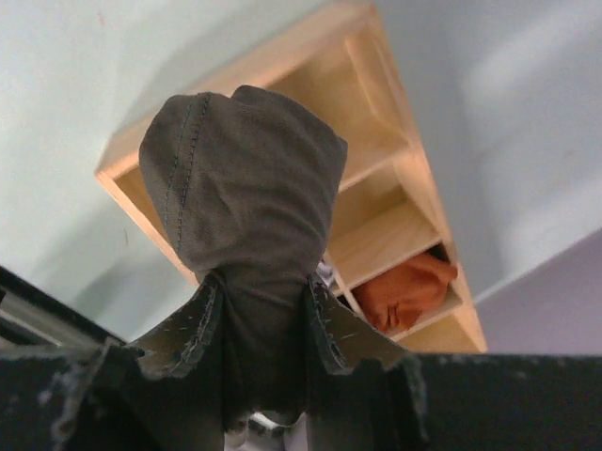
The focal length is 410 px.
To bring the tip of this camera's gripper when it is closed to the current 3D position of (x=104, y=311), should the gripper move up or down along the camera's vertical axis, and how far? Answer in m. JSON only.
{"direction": "down", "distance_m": 0.051}

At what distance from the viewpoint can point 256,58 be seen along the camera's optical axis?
0.732 ft

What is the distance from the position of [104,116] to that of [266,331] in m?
0.188

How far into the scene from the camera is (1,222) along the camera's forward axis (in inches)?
9.88

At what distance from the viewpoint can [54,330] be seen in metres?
0.309

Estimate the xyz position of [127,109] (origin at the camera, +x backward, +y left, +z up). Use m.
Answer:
(-0.234, 0.104, 0.070)

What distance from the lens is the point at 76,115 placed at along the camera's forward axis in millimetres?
228

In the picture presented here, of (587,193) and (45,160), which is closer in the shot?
(45,160)

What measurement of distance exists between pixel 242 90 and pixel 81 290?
0.247 meters

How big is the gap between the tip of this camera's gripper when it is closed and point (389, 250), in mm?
157

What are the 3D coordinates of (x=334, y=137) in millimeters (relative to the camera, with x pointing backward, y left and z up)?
(-134, -11, 29)

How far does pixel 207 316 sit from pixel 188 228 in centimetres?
3.4

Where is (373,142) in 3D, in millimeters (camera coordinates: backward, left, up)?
(-248, -43, 50)

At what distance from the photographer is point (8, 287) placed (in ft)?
0.926

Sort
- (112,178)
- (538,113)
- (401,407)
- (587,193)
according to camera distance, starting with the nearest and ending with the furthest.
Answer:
(401,407) < (112,178) < (538,113) < (587,193)

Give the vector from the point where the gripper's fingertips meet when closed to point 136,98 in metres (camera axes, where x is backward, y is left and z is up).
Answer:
(-0.083, 0.085, 0.093)

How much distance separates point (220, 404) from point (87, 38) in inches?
8.20

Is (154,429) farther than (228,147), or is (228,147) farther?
(228,147)

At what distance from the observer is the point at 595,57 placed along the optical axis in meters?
0.295

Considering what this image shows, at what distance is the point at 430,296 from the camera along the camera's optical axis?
308 mm

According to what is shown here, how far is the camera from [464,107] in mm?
291

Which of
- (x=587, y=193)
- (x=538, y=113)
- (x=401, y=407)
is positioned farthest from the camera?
(x=587, y=193)

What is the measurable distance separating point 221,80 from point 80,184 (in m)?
0.115

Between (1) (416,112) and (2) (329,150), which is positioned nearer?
(2) (329,150)

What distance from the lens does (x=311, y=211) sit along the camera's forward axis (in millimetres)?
123

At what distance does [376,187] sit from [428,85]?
7.7 centimetres

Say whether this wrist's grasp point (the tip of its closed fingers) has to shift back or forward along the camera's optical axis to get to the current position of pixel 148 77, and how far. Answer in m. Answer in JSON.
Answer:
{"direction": "forward", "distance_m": 0.079}
